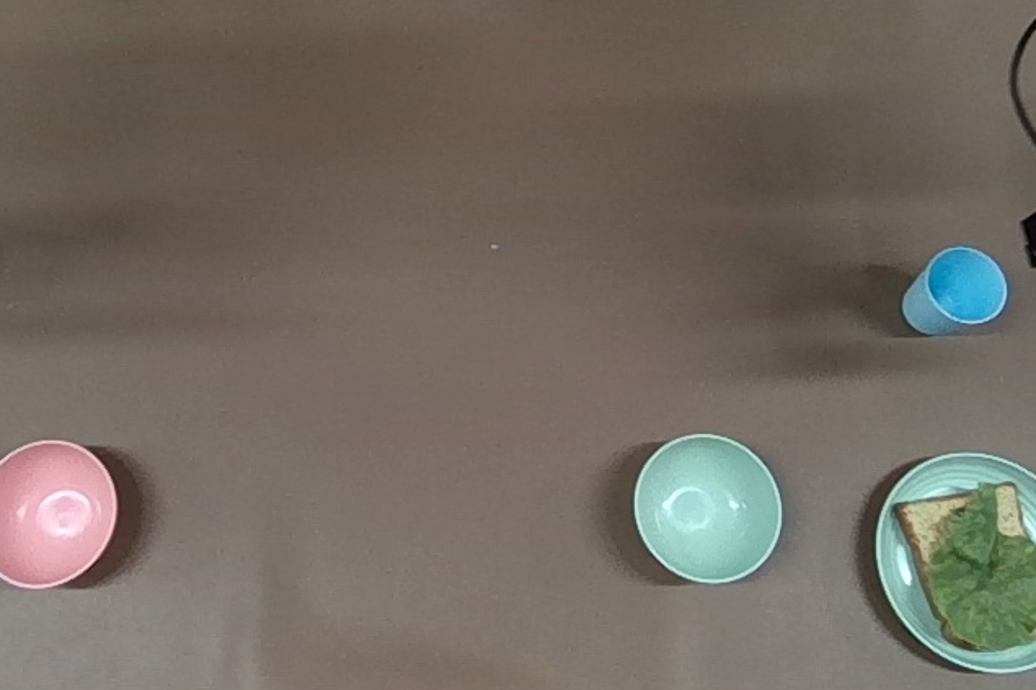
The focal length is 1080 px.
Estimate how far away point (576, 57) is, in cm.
120.1
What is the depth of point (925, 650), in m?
0.971
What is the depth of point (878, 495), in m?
1.024
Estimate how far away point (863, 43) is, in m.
1.197
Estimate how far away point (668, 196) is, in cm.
113.8
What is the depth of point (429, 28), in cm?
121.5
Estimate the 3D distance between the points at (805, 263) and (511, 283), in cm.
30.2
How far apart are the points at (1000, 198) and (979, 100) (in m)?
0.116
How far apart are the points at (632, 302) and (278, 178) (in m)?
0.397
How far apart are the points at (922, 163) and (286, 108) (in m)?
0.687
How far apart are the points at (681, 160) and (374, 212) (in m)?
0.333
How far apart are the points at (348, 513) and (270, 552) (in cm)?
8.2
